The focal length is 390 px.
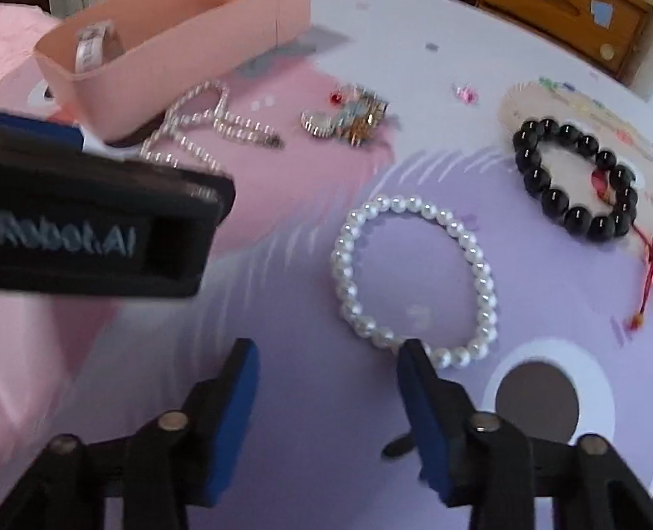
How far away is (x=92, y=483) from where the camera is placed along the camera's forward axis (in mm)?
58

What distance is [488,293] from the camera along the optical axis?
145 millimetres

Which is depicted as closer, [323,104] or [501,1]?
[323,104]

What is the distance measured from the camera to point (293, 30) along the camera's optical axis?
0.784ft

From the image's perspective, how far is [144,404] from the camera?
11.8cm

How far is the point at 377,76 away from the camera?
22.3 centimetres

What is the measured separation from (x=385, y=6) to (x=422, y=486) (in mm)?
363

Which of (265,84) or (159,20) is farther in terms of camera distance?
(159,20)

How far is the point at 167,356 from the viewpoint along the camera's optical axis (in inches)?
5.01

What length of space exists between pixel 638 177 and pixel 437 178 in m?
0.166

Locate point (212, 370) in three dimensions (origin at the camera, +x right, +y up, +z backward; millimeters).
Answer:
(-40, -37, -126)

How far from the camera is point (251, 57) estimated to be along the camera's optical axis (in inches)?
8.98

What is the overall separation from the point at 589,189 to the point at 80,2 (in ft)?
6.863

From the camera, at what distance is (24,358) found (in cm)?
12.0

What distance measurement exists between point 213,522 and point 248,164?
0.500ft

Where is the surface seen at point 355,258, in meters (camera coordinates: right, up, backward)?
(0.011, 0.003, -0.152)

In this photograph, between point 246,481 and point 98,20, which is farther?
point 98,20

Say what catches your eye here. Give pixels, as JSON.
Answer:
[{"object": "pearl bracelet", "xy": [414, 280]}]
